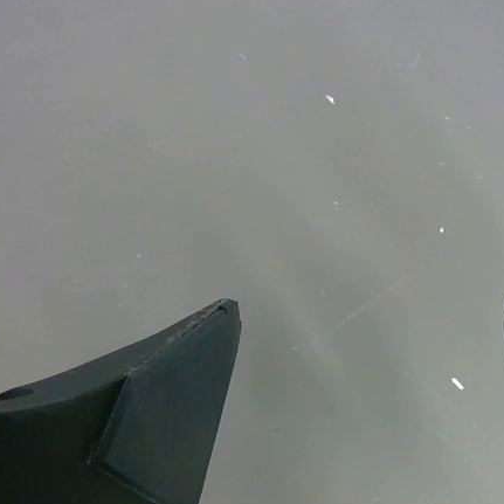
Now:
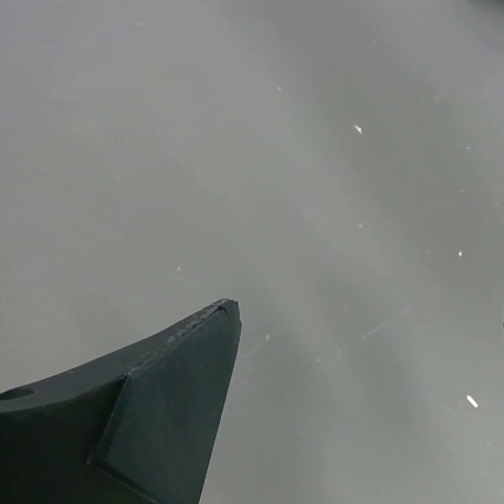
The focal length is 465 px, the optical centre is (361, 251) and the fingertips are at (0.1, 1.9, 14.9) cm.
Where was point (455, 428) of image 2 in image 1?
[441, 412]
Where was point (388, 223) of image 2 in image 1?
[366, 201]
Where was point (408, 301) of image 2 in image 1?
[390, 281]
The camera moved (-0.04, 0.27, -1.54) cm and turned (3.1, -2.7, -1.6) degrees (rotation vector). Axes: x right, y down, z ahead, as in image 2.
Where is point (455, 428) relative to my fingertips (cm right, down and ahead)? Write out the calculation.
Match in image 1: (441, 412)
Lens distortion: small
Without the rotation = (441, 412) rotated by (-3.1, 2.7, 1.6) degrees = (461, 445)
Shift in y = 445 - 428 = 17 px
Pixels from centre = 445 - 251 = 194 px
Depth = (focal length × move down - pixels from centre × move ahead) / shift = (465 × 0.27 - 194 × (-1.54)) / 17 = (125.55 - (-298.76)) / 17 = 424.31 / 17 = 25.0 cm
Right of the camera = (x - centre x) × depth / focal length = (455 - 361) × 25.0 / 465 = 5.1 cm
Down from the camera = (y - centre y) × depth / focal length = (428 - 251) × 25.0 / 465 = 9.5 cm
Offset = (right, down, depth) - fingertips = (5.1, 9.5, 25.0) - (0.1, 1.9, 14.9) = (5.0, 7.6, 10.1) cm
Between the fingers? no
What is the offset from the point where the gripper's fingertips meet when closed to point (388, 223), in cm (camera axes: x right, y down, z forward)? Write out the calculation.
Match in image 1: (366, 201)
Lens distortion: small
Without the rotation = (366, 201) rotated by (-3.1, 2.7, 1.6) degrees = (389, 227)
Shift in y = 227 - 223 = 4 px, too small to triangulate
Depth ≈ 29.1 cm
Right of the camera = (x - centre x) × depth / focal length = (388 - 361) × 29.1 / 465 = 1.7 cm
Down from the camera = (y - centre y) × depth / focal length = (223 - 251) × 29.1 / 465 = -1.8 cm
Offset = (right, down, depth) - fingertips = (1.7, -1.8, 29.1) - (0.1, 1.9, 14.9) = (1.6, -3.7, 14.2) cm
Between the fingers? no
